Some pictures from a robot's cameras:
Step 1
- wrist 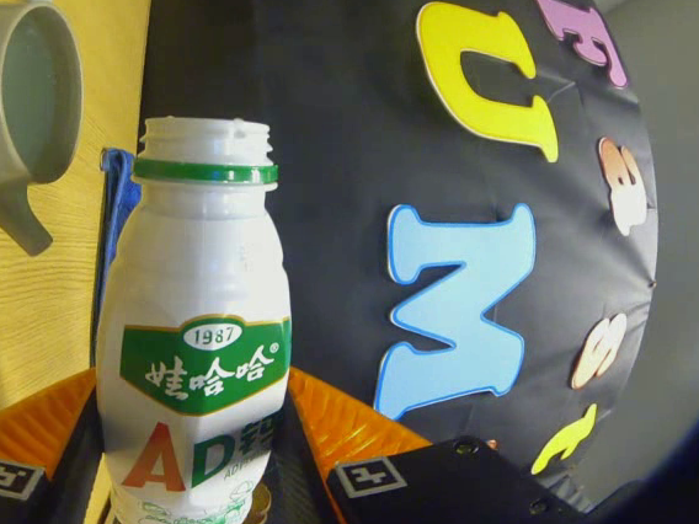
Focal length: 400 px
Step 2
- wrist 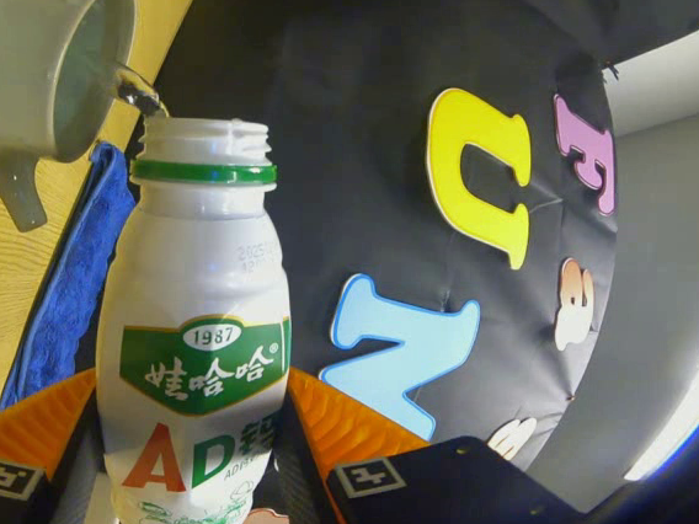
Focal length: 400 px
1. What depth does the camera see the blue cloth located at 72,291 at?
0.323 meters
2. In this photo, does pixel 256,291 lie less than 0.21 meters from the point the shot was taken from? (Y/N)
Y
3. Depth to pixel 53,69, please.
0.055 meters
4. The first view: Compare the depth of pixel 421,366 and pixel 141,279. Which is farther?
Pixel 421,366
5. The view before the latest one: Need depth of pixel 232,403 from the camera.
0.096 meters
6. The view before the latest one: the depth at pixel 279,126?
0.499 meters
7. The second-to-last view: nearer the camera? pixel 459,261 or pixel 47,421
Pixel 47,421
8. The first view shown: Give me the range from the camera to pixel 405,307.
0.557 meters
